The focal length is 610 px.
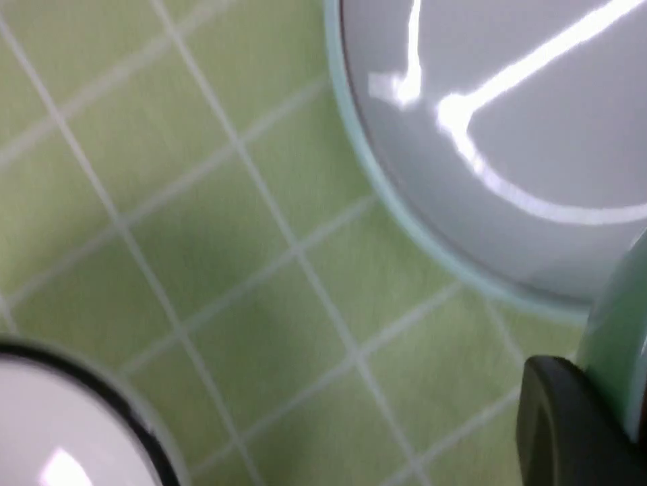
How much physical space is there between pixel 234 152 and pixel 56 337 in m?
0.09

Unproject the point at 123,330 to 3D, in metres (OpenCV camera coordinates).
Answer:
(-0.069, 0.030, 0.215)

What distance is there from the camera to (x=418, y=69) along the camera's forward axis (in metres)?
0.21

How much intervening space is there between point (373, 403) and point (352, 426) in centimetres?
1.1

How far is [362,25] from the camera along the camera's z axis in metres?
0.20

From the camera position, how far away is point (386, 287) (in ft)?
0.71

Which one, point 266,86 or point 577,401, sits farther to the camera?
point 266,86

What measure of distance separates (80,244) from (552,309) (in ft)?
0.54

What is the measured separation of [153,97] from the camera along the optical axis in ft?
0.71

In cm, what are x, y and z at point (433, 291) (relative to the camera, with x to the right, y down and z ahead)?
(3.9, 1.7, 21.5)

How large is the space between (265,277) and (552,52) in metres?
0.13

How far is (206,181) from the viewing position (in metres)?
0.22

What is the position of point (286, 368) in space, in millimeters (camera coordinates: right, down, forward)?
(-13, 44, 214)

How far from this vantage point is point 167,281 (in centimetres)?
21.5

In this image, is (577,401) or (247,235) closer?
(577,401)

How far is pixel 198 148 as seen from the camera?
0.22 metres

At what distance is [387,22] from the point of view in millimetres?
203

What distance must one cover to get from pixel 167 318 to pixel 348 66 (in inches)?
4.17

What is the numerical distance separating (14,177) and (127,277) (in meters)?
0.05

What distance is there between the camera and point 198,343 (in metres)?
0.21
